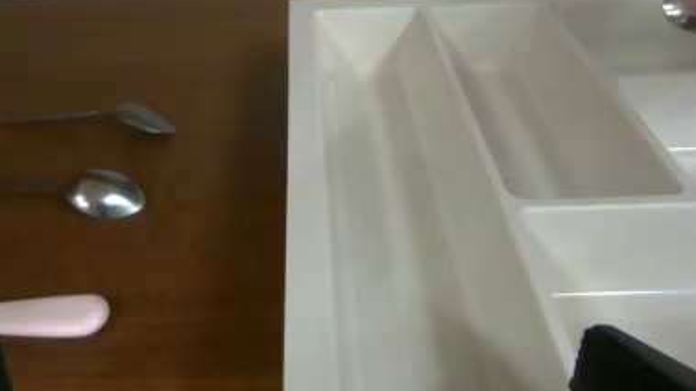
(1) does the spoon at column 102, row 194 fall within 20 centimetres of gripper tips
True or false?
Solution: False.
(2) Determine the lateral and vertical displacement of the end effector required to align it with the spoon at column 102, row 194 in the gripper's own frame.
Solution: 10.5 centimetres left, then 9.4 centimetres down.
